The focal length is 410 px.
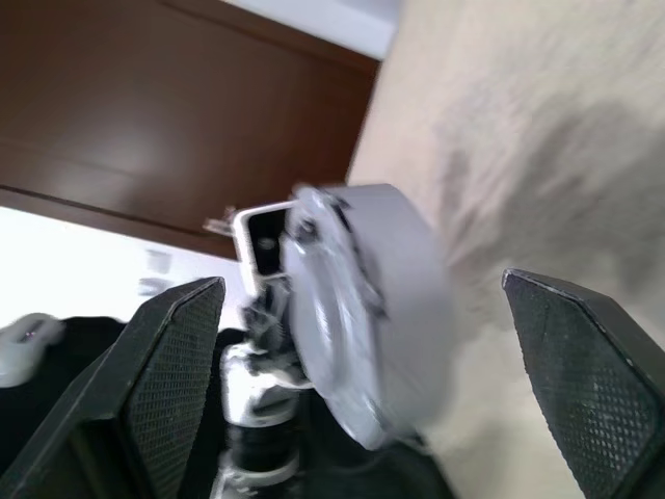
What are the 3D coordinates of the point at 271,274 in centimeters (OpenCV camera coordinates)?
(-3.5, 1.5, 25.9)

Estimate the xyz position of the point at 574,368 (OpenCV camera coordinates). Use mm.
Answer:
(45, 21, 73)

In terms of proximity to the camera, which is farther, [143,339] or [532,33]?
[532,33]

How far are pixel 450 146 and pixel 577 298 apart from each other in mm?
306

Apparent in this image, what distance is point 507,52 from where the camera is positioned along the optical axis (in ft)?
0.98

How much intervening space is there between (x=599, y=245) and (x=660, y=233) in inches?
1.12

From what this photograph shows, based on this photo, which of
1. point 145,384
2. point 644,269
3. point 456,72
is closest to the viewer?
point 145,384

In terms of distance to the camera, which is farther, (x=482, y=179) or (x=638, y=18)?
(x=482, y=179)

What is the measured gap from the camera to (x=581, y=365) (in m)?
0.07

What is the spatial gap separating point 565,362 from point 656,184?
13.6 centimetres

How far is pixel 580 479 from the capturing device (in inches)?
2.86

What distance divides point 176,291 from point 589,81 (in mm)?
235

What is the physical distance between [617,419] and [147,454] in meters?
0.07

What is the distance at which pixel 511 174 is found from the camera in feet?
0.86

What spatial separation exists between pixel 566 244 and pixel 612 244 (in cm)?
2.7

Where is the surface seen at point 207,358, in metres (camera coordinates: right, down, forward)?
(-0.027, 0.025, 0.093)

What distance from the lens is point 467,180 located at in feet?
1.04

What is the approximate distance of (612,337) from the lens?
0.07 m

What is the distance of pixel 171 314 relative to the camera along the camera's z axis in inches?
2.92

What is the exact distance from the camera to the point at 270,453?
0.952ft

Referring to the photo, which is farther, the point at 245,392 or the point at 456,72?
the point at 456,72

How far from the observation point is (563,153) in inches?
8.75

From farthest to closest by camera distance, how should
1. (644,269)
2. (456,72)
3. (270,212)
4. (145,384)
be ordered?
(456,72)
(270,212)
(644,269)
(145,384)
